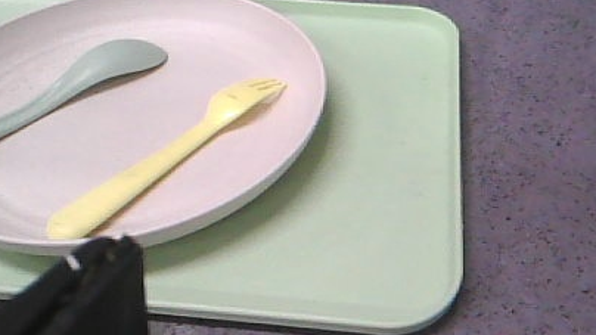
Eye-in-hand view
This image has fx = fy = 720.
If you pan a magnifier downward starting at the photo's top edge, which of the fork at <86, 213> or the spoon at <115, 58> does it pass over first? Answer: the spoon
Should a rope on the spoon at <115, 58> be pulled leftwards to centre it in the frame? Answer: no
